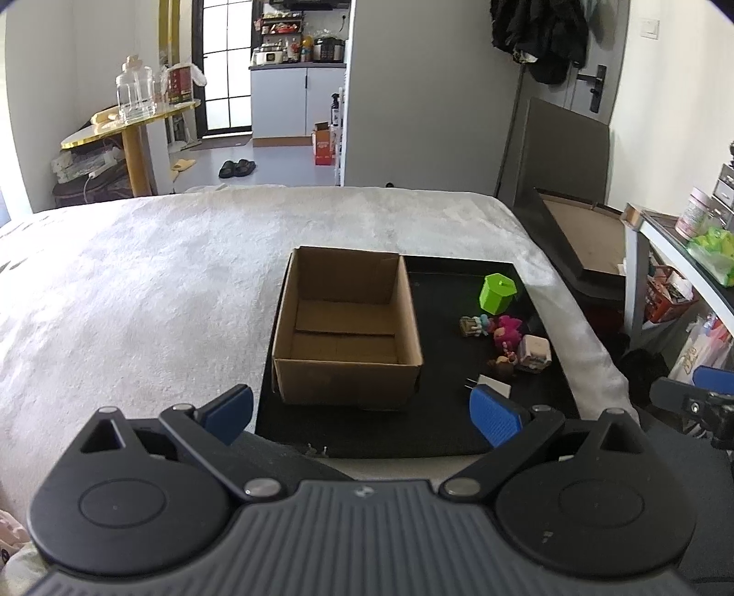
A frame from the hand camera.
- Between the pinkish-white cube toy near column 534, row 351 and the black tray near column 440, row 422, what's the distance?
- Approximately 17.1 centimeters
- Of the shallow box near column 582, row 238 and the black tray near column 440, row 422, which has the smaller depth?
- The black tray
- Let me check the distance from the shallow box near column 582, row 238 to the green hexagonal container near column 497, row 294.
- Approximately 48.4 centimeters
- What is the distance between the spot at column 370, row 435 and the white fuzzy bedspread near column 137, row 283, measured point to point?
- Approximately 51.8 centimeters
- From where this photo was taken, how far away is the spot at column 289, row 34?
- Approximately 234.3 centimeters
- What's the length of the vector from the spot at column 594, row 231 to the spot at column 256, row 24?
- Approximately 323.7 centimeters
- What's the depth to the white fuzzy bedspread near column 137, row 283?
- Approximately 55.8 centimeters
